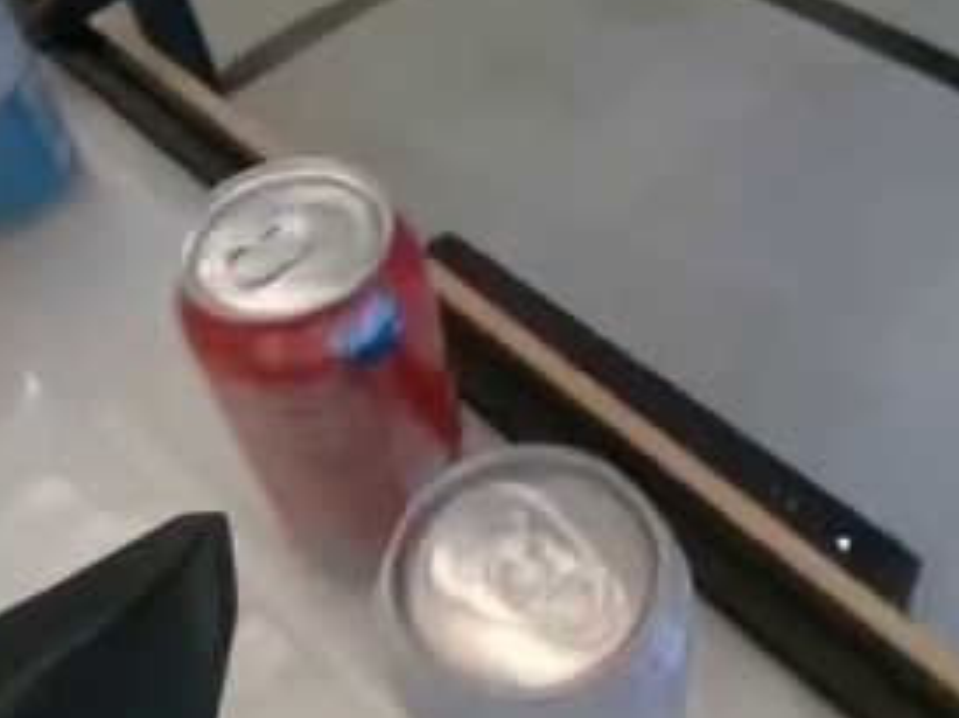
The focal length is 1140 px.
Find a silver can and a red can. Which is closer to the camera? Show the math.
Silver can: pixel (537, 649), depth ≈ 23.2 cm
Red can: pixel (316, 390), depth ≈ 28.9 cm
Comparison: 23.2 < 28.9
Closer: silver can
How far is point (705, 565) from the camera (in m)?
0.354
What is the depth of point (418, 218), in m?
1.732
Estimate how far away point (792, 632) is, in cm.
33.9
